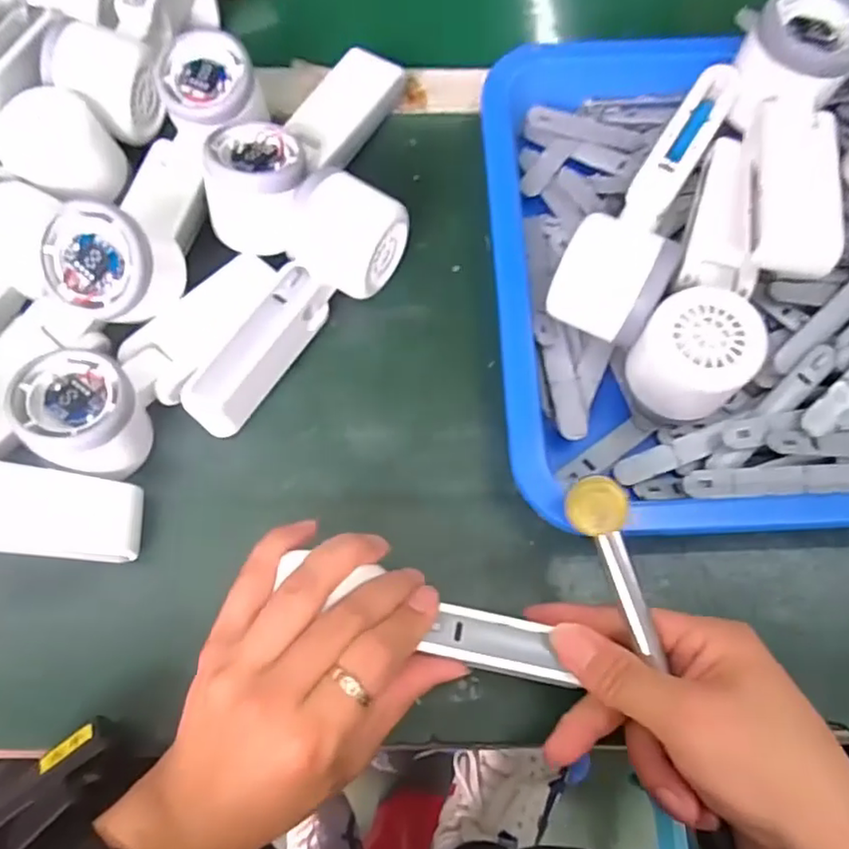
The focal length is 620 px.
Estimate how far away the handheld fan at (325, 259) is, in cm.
34.7
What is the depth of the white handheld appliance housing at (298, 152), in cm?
38.1
